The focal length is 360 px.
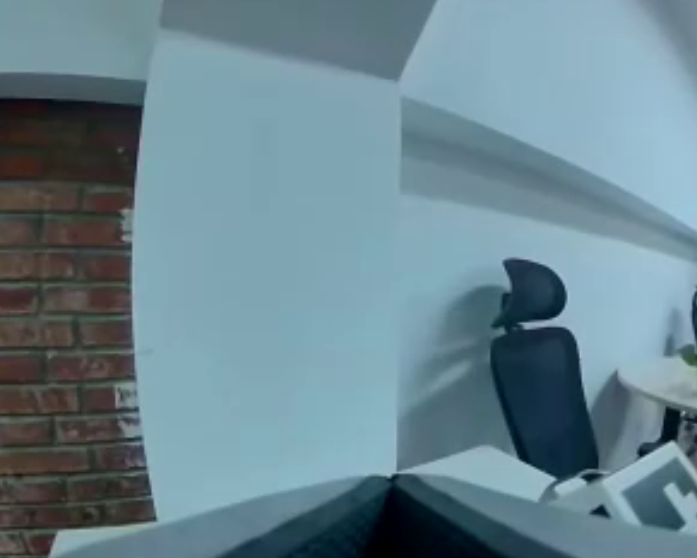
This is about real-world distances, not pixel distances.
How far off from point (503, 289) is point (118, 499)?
3.583ft

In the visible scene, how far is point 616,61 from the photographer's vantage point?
3.654 ft

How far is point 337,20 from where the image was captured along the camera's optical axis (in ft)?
1.694

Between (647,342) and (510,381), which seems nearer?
(510,381)

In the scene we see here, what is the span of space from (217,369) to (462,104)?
0.713 meters

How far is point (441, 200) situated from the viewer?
2.987 feet

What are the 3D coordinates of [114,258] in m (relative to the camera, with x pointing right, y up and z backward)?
(-0.426, 0.041, -0.611)

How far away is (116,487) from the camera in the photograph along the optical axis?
0.601 metres

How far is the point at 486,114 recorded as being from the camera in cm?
76.7

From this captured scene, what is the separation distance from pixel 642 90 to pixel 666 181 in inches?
17.40

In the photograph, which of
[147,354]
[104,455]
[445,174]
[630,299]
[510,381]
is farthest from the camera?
[630,299]

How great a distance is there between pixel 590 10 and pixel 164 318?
1.696 m

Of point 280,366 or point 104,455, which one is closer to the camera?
point 280,366

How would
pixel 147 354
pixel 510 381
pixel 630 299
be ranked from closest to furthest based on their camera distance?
pixel 147 354 < pixel 510 381 < pixel 630 299

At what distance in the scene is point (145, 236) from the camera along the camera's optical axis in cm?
46.5

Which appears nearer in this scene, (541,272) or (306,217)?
(306,217)

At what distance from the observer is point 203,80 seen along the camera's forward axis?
0.489m

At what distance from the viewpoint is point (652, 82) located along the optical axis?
129.1 cm

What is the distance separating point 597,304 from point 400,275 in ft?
3.177

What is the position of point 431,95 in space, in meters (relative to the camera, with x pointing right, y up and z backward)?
(0.165, 0.385, -0.699)

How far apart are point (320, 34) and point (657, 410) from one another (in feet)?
8.311

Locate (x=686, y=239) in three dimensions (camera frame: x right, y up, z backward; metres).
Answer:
(2.192, 0.301, -1.786)

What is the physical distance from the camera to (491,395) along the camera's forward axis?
999mm
